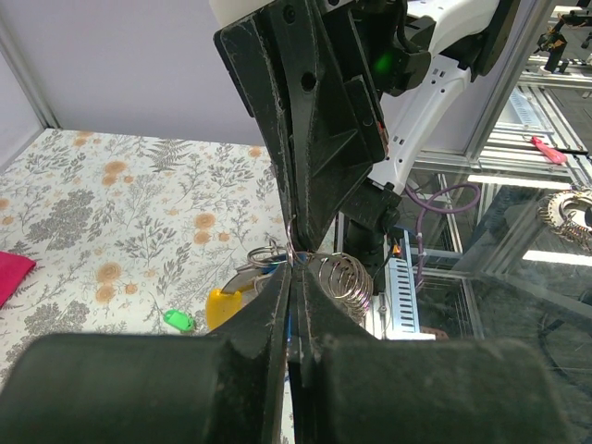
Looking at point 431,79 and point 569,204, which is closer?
point 431,79

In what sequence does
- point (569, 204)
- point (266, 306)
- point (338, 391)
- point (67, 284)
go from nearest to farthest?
1. point (338, 391)
2. point (266, 306)
3. point (67, 284)
4. point (569, 204)

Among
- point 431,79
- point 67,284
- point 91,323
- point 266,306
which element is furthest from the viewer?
point 67,284

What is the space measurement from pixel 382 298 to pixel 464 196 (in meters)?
0.330

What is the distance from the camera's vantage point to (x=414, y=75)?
31.1 cm

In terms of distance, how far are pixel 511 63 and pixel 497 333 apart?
49.7cm

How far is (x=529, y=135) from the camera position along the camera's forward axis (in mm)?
902

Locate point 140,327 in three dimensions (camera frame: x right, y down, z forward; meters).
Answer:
(-0.233, 0.149, 0.526)

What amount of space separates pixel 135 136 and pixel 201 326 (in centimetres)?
53.9

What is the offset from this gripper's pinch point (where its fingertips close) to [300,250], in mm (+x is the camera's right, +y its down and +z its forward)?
(5, -8, 17)

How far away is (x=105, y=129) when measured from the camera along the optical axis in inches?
35.43

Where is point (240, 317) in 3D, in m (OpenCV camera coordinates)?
(-0.014, 0.022, 0.089)

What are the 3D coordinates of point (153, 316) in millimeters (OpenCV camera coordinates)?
(-218, 135, 538)

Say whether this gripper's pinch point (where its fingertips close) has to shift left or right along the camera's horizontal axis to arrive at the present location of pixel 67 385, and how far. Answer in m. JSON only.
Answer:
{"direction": "left", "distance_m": 0.016}

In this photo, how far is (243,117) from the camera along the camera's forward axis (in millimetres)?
836

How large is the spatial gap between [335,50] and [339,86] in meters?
0.022

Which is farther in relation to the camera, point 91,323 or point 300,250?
point 91,323

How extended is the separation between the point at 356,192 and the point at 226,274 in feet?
0.818

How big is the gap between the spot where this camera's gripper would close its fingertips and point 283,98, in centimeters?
8.9

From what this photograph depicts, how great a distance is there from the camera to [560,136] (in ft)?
2.964

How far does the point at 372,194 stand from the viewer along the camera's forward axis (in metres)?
0.523

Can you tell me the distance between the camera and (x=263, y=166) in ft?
2.563

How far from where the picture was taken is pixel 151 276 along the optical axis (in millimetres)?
586

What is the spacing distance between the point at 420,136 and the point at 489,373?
520 mm

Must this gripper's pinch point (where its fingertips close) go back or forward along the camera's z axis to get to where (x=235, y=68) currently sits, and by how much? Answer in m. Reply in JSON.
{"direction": "forward", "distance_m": 0.038}

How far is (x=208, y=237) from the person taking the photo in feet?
2.115
